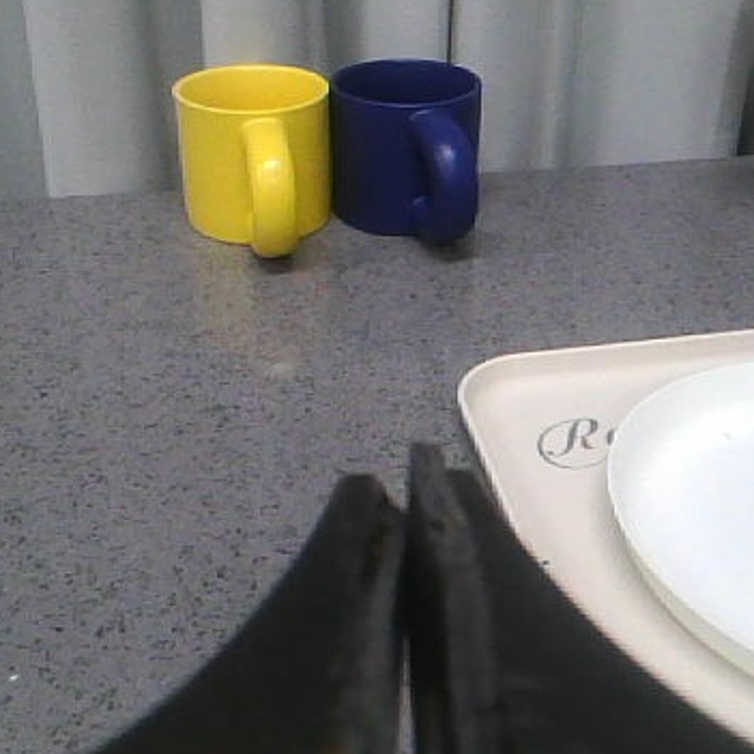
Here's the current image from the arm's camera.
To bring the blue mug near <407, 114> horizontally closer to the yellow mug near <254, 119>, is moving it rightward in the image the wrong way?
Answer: yes
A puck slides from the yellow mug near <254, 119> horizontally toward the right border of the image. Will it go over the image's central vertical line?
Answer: yes
